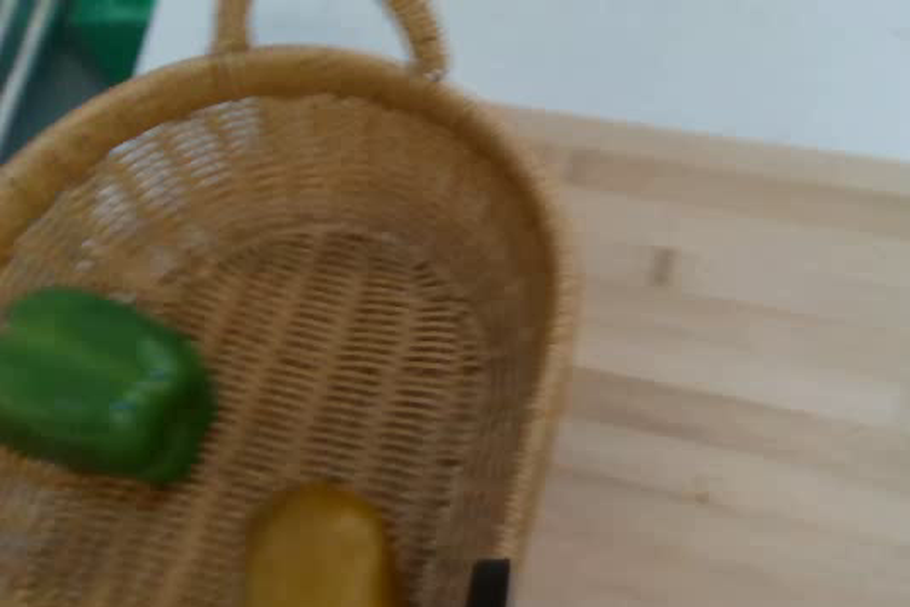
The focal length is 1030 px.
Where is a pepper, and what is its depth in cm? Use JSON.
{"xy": [104, 411], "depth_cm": 38.8}
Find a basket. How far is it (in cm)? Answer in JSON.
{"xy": [512, 306], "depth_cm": 44.1}
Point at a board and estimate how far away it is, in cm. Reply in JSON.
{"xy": [820, 512], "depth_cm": 40.7}
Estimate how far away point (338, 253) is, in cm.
48.0
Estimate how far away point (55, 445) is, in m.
0.396
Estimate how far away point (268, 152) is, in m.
0.483
